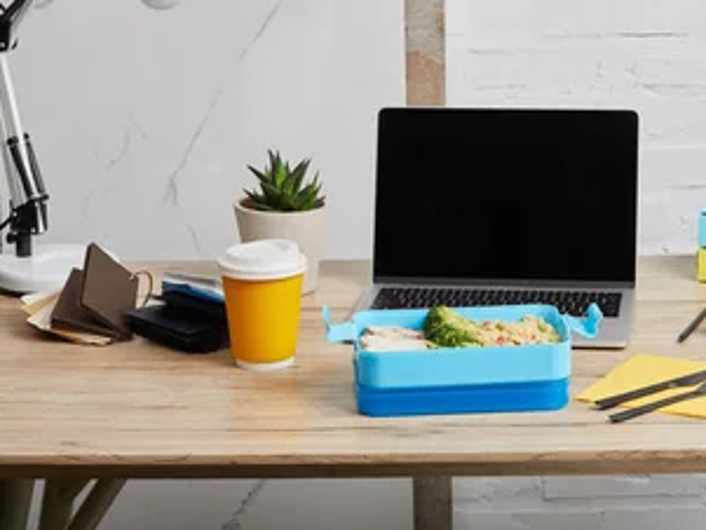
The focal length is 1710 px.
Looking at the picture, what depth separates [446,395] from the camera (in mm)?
1828

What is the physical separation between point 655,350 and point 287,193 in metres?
0.52

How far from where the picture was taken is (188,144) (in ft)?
9.45

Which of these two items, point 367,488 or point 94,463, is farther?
point 367,488

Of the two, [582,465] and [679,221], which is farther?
[679,221]

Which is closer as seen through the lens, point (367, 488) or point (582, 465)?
point (582, 465)

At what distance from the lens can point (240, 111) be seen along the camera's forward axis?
2864mm

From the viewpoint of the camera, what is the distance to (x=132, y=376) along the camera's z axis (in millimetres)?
1975

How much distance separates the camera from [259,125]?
2.87 meters

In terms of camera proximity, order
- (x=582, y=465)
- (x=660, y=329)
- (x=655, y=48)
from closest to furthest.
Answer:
1. (x=582, y=465)
2. (x=660, y=329)
3. (x=655, y=48)

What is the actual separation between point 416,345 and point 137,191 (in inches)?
44.2

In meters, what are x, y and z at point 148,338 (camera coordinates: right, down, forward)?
(-0.25, 0.09, 2.10)

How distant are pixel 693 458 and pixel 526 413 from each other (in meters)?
0.20

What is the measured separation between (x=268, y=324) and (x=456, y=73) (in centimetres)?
103

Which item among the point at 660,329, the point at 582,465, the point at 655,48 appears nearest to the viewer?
the point at 582,465

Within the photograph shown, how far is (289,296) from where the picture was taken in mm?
1957

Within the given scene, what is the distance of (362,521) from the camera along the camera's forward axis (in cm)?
298

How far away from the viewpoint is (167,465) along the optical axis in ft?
5.68

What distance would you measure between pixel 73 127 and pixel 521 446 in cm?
138

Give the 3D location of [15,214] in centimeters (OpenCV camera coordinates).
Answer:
(-45, -7, 233)

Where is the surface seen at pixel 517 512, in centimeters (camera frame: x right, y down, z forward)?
(29, 44, 307)

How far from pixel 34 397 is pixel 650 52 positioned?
1.37 metres

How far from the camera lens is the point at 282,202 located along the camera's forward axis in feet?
7.23
